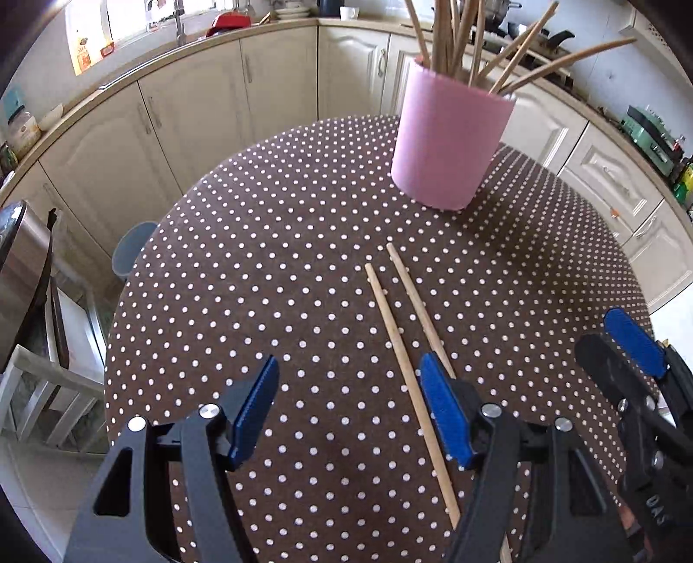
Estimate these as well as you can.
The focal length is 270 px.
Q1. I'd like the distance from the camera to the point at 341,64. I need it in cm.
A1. It's roughly 92.9 cm from the lens.

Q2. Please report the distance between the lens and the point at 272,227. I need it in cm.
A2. 20.6 cm, roughly.

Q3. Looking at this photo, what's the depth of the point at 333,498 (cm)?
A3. I'd estimate 11.8 cm.

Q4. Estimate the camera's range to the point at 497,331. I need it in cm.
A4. About 17.1 cm from the camera.

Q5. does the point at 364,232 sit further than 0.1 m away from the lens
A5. yep

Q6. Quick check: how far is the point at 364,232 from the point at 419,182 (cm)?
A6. They're about 6.7 cm apart.

